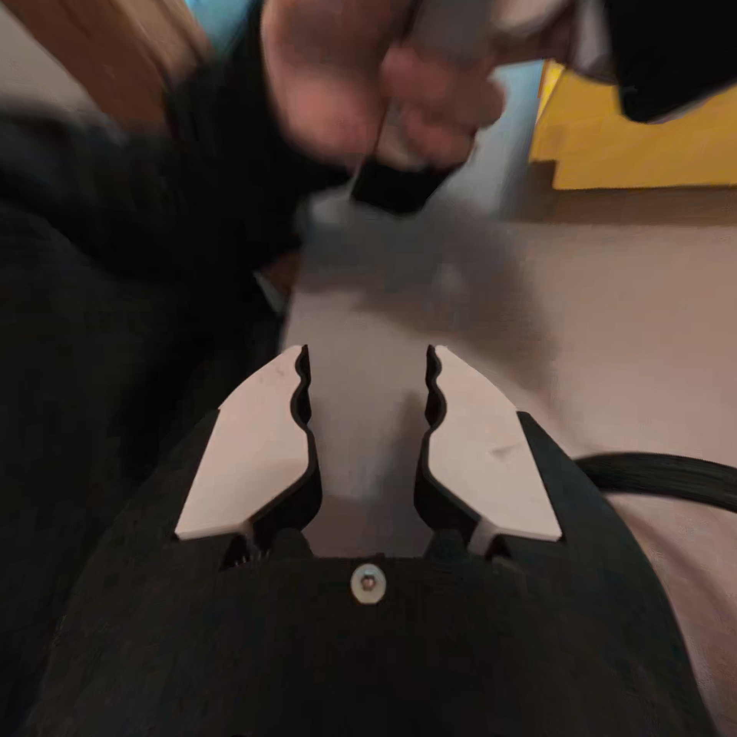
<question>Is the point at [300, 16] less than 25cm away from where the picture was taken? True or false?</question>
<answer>True.</answer>
